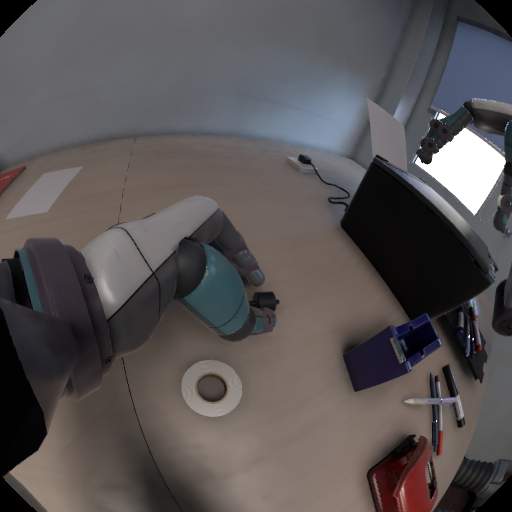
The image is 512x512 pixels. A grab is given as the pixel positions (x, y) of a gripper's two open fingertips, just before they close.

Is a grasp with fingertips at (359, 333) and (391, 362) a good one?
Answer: No

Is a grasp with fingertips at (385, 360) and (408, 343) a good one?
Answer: No

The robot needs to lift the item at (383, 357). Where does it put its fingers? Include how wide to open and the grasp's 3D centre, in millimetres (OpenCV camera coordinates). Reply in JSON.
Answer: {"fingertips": [[376, 331], [383, 390]], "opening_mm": 67, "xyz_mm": [125, 105, 159]}

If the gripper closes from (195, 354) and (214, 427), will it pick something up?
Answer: Yes

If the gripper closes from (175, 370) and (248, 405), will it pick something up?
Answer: Yes

